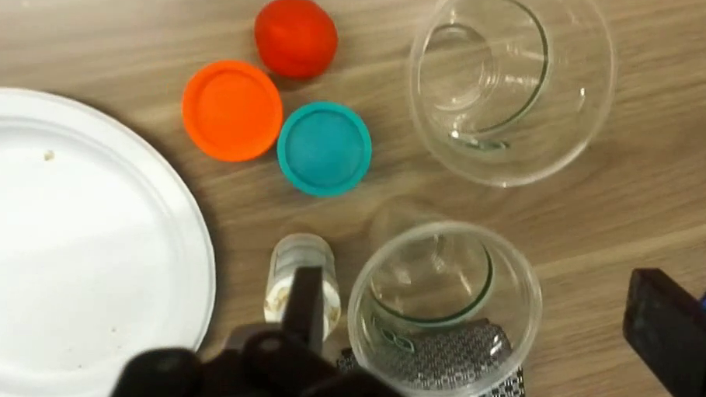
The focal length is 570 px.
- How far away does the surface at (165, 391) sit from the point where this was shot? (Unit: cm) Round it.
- The depth is 10 centimeters.
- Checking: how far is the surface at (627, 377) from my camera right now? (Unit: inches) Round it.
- Estimated at 17 inches.
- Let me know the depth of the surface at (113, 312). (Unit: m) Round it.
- I'd estimate 0.38 meters.
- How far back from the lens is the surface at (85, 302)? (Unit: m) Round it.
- Roughly 0.37 meters.
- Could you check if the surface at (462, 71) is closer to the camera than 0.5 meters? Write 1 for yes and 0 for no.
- 1
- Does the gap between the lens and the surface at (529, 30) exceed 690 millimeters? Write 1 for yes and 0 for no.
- 0
